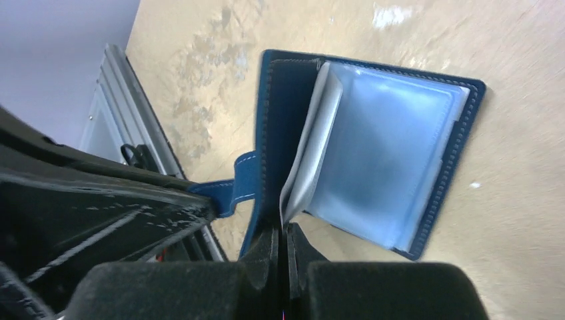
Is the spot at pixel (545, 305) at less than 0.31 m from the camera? yes
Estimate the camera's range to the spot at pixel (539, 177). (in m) 0.133 m or so.
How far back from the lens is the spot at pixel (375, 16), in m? It's roughly 0.180 m from the lens.
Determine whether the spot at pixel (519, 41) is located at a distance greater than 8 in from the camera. no
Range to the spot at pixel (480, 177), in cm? Maybe 14.8 cm.
